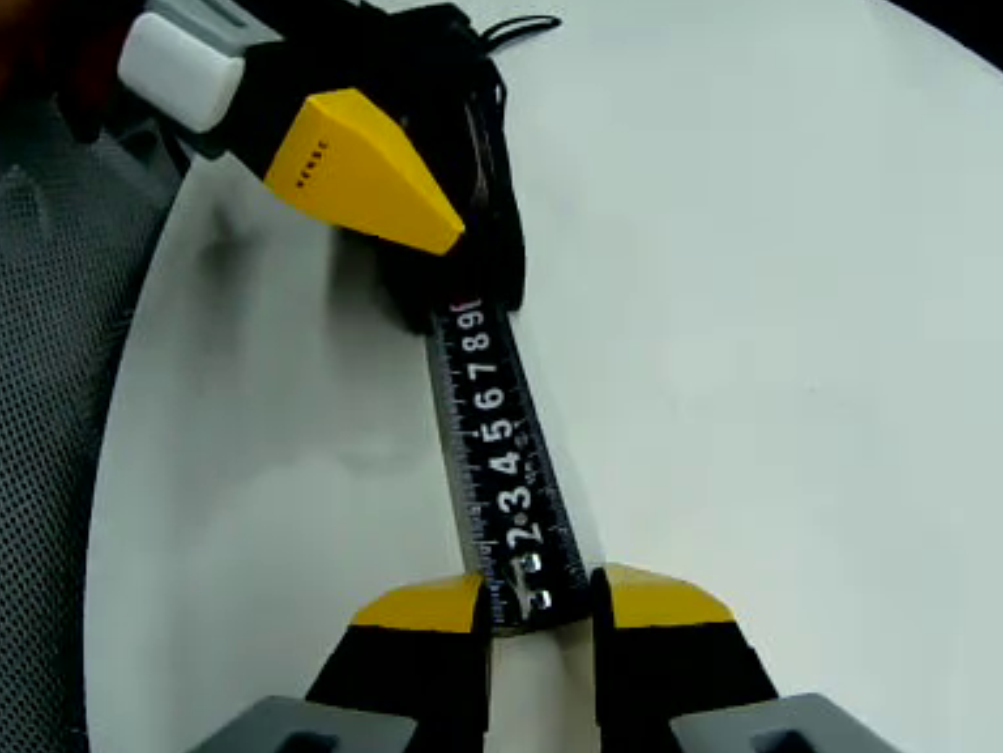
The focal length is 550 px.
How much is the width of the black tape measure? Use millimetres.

23 millimeters.

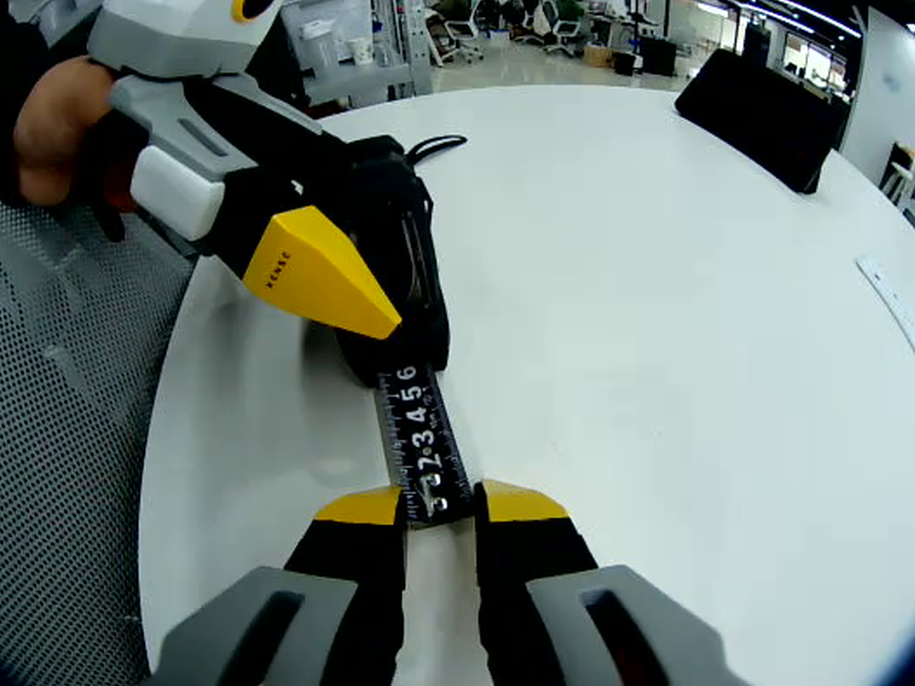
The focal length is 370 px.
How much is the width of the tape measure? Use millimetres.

23 millimeters.

